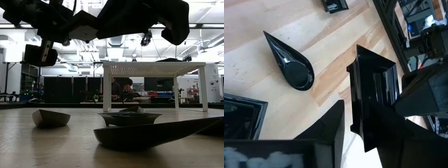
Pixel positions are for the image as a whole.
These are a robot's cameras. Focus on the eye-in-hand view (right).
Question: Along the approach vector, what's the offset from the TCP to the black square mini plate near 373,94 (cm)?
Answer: 0.7

